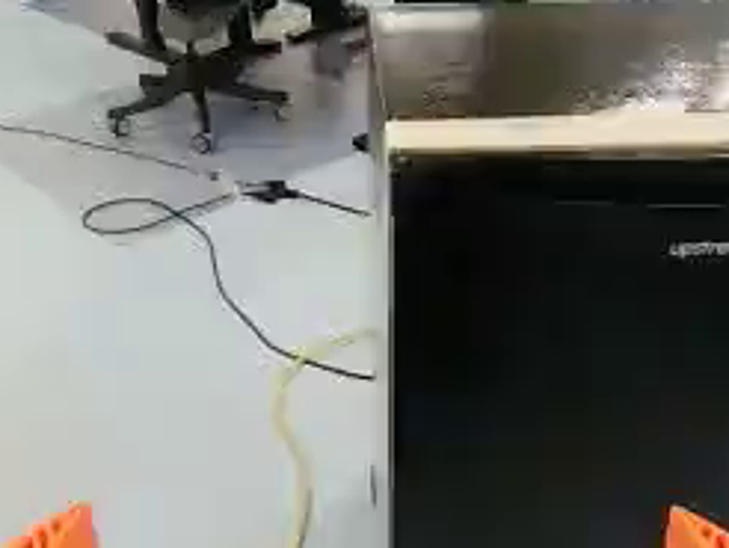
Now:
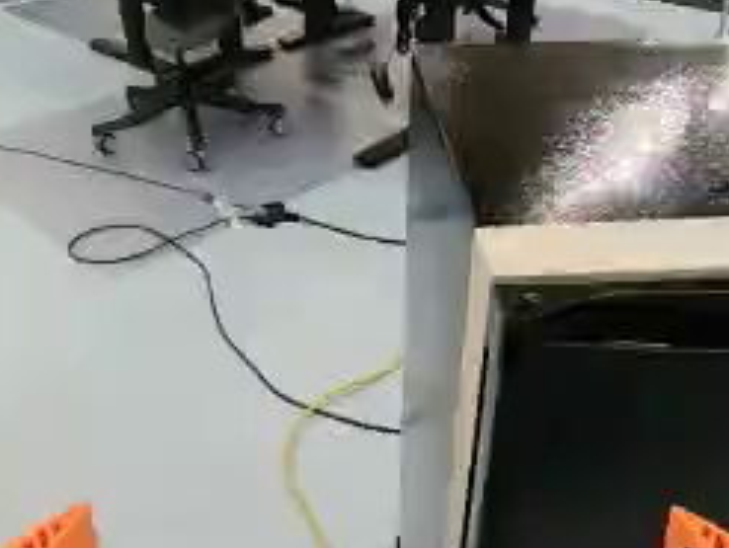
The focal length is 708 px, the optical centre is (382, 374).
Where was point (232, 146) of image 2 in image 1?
[239, 130]
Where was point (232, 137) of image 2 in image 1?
[239, 122]
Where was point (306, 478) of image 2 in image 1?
[294, 418]
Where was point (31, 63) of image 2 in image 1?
[51, 54]
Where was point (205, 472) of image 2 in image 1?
[203, 410]
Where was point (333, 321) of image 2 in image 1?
[325, 284]
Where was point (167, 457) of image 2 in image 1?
[169, 398]
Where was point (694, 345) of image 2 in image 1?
[539, 201]
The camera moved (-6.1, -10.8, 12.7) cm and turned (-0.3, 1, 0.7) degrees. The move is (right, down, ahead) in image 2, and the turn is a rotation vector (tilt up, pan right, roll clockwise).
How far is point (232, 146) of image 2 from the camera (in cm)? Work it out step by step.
Same point in image 1: (239, 130)
Lens distortion: small
Corrected for the turn = (239, 130) rotated by (0.3, -1, -0.7) degrees = (223, 127)
Shift in y = 127 − 146 = -19 px
Pixels from centre = 127 − 374 = -247 px
Depth = (focal length × move down − pixels from centre × move ahead) / shift = (708 × (-10.8) − (-247) × 12.7) / (-19) = (-7646.4 − (-3136.9)) / (-19) = -4509.5 / (-19) = 237.3 cm
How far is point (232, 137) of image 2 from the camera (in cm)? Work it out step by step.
Same point in image 1: (239, 122)
Lens distortion: small
Corrected for the turn = (239, 122) rotated by (0.3, -1, -0.7) degrees = (223, 119)
Shift in y = 119 − 137 = -18 px
Pixels from centre = 119 − 374 = -255 px
Depth = (focal length × move down − pixels from centre × move ahead) / shift = (708 × (-10.8) − (-255) × 12.7) / (-18) = (-7646.4 − (-3238.5)) / (-18) = -4407.9 / (-18) = 244.9 cm
